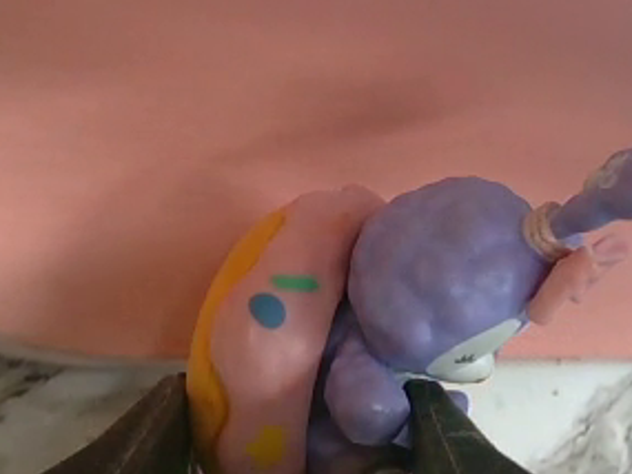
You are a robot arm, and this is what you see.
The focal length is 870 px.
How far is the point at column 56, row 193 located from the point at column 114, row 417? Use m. ~0.05 metres
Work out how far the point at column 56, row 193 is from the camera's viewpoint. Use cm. ~15 centimetres
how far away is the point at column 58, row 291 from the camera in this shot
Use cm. ~15 centimetres
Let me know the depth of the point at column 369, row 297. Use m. ~0.12 metres
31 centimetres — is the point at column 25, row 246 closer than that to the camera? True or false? True
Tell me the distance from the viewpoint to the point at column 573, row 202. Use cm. ~11 centimetres
